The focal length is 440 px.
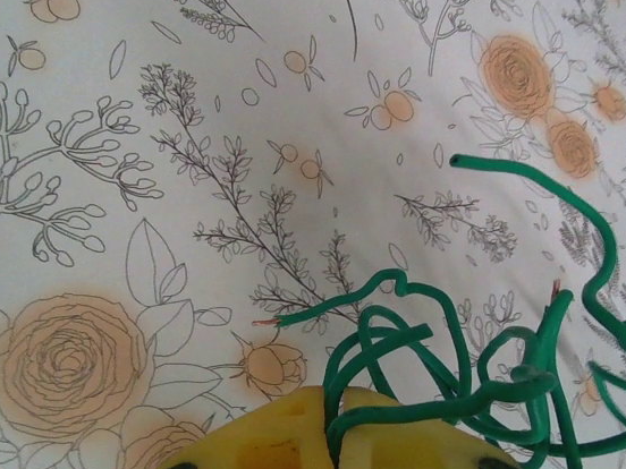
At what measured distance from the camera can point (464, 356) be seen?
151mm

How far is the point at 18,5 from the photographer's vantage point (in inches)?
5.33

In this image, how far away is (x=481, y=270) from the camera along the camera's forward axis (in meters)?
0.167

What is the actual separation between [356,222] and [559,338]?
9.7 centimetres

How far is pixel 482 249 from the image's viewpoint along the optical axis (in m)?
0.169

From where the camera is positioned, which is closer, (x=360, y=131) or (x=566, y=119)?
(x=360, y=131)

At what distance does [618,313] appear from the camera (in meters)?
0.184

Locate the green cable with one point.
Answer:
[496, 368]

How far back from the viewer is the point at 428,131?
0.172 metres

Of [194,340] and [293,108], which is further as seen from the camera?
[293,108]

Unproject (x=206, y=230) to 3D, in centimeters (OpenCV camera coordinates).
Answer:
(-3.3, -0.1, 13.9)

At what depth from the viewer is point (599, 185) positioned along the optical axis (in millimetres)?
195

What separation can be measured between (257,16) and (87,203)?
0.286 feet

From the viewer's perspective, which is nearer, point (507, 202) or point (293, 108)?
point (293, 108)

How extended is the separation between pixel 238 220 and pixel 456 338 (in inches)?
3.40

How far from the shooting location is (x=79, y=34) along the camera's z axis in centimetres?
13.9

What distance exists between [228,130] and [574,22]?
7.15 inches

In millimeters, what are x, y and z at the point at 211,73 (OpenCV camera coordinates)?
(-34, -54, 149)
